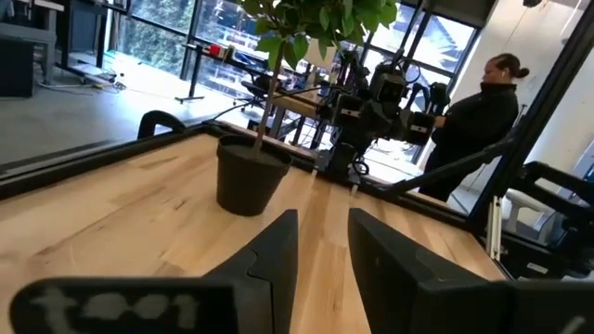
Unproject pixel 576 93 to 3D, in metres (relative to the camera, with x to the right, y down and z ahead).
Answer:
(2.979, -0.824, 3.191)

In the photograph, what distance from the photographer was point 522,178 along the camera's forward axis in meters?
0.715

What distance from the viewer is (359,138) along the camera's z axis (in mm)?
723

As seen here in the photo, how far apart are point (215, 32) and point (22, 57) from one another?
2217 millimetres

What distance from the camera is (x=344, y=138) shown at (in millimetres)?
732

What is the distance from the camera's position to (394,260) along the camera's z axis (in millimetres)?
68

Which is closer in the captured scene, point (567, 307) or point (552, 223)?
point (567, 307)

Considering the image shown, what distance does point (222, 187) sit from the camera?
0.467 meters

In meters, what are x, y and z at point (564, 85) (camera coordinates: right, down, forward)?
(0.553, -0.175, 0.619)

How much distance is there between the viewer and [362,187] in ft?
2.534

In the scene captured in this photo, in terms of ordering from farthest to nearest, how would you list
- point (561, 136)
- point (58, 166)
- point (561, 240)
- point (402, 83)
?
1. point (561, 136)
2. point (561, 240)
3. point (402, 83)
4. point (58, 166)

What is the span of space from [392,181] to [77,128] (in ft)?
8.897

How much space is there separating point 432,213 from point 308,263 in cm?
47.6

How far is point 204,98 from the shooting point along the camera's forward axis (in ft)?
14.853

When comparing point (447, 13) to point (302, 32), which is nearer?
point (302, 32)

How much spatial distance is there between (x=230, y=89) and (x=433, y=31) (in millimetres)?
2913

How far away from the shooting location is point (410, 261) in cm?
6.7

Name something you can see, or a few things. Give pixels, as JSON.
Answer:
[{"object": "person", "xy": [473, 116]}]
